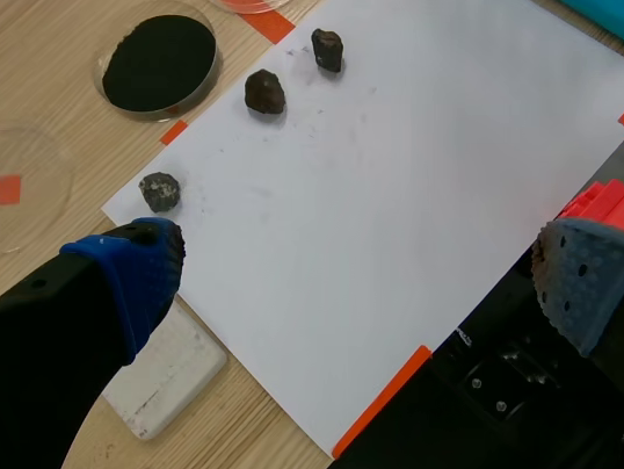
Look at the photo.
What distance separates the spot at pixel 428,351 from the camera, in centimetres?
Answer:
Looks like 24.6 centimetres.
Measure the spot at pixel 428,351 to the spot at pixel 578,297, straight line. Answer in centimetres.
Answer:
I'd say 16.2 centimetres.
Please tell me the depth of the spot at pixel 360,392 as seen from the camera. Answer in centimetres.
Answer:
About 24.4 centimetres.
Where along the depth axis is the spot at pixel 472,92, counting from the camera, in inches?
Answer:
11.3 inches or so.
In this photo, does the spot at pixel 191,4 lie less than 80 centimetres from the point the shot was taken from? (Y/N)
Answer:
Y
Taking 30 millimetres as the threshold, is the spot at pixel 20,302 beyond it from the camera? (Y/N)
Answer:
Y
